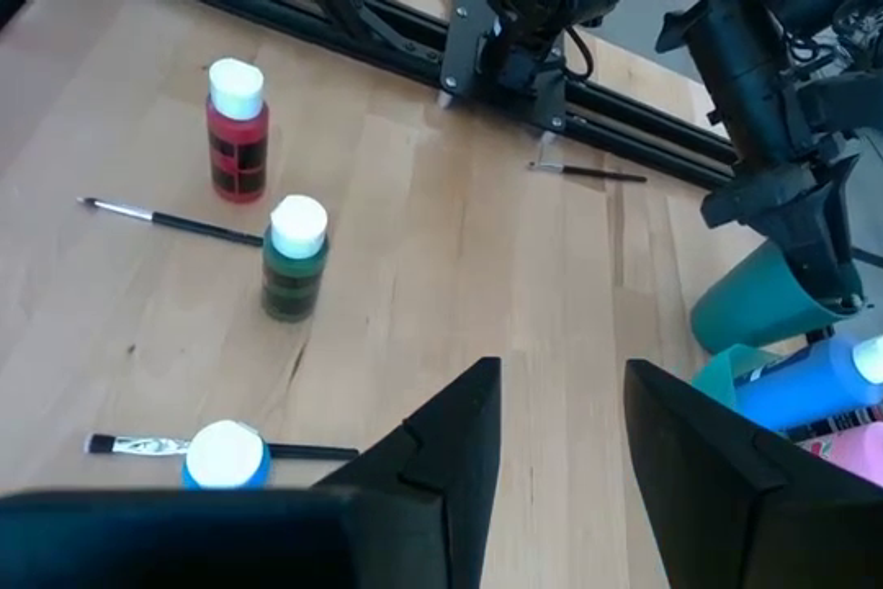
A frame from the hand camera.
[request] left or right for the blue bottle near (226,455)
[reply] left
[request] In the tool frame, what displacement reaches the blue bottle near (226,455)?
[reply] left by 12.7 cm, down by 7.9 cm, forward by 7.7 cm
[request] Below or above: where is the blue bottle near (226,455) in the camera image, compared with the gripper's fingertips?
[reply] below
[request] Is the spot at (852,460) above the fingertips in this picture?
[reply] no
